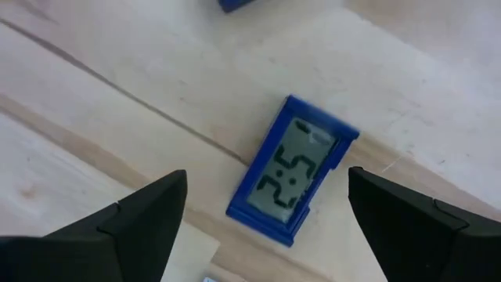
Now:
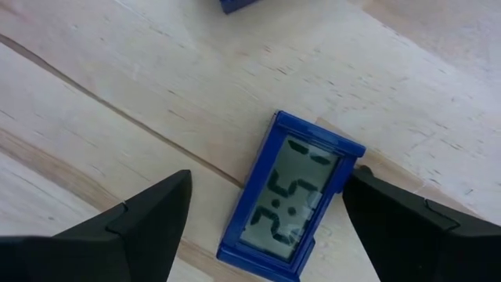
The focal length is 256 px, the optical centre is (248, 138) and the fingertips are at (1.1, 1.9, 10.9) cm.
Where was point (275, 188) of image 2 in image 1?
[280, 160]
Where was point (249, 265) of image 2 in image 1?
[253, 224]
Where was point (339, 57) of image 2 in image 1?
[325, 47]
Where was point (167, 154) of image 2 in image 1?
[180, 136]
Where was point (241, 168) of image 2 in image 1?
[243, 147]
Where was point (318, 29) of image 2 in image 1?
[306, 24]
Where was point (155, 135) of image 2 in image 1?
[169, 119]
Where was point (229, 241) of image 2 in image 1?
[238, 202]
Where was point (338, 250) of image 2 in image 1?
[328, 216]
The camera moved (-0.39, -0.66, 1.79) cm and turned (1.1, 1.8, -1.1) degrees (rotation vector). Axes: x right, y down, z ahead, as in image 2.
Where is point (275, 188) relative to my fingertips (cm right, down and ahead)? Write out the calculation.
In image 1: (280, 160)
Lens distortion: small
Without the rotation = (280, 160) rotated by (-1.1, -1.8, 1.1) degrees = (271, 165)
Parallax in y = 165 - 188 = -23 px
Pixels from centre = 165 - 138 = 27 px
Depth = (focal length · move down - pixels from centre · move ahead) / parallax = (256 · (-0.66) - 27 · 1.79) / (-23) = (-168.96 - 48.33) / (-23) = -217.29 / (-23) = 9.4 cm
Right of the camera = (x - centre x) · depth / focal length = (275 - 248) · 9.4 / 256 = 1.0 cm
Down from the camera = (y - centre y) · depth / focal length = (188 - 138) · 9.4 / 256 = 1.8 cm
Offset = (right, down, depth) - fingertips = (1.0, 1.8, 9.4) - (1.1, 1.9, 10.9) = (-0.1, -0.1, -1.5) cm
Would the fingertips close on that exact spot? yes
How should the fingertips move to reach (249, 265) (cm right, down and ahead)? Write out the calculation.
In image 1: (253, 224)
Lens distortion: small
Without the rotation = (253, 224) rotated by (-1.1, -1.8, 1.1) degrees = (243, 230)
Parallax in y = 230 - 265 = -35 px
Pixels from centre = 230 - 138 = 92 px
Depth = (focal length · move down - pixels from centre · move ahead) / parallax = (256 · (-0.66) - 92 · 1.79) / (-35) = (-168.96 - 164.68) / (-35) = -333.64 / (-35) = 9.5 cm
Right of the camera = (x - centre x) · depth / focal length = (249 - 248) · 9.5 / 256 = 0.0 cm
Down from the camera = (y - centre y) · depth / focal length = (265 - 138) · 9.5 / 256 = 4.7 cm
Offset = (right, down, depth) - fingertips = (0.0, 4.7, 9.5) - (1.1, 1.9, 10.9) = (-1.1, 2.8, -1.4) cm
Would the fingertips close on that exact spot? no
